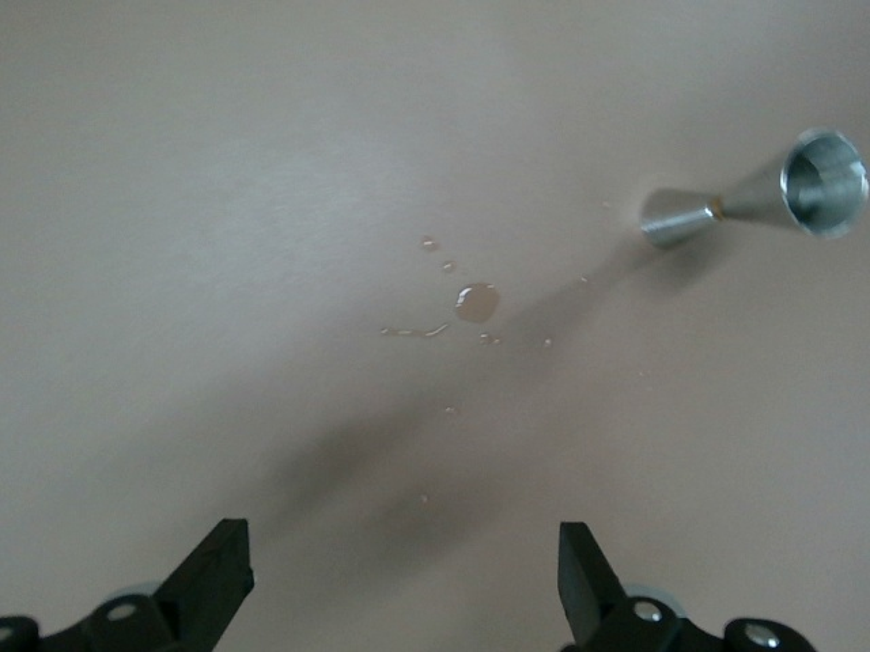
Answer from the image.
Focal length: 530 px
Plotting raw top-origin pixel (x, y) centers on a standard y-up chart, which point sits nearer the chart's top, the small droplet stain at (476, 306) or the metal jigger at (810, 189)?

The small droplet stain.

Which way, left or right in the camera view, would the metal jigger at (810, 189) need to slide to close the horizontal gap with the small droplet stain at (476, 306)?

Left.

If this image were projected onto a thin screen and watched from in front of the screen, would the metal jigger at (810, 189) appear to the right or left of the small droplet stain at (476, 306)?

Right.

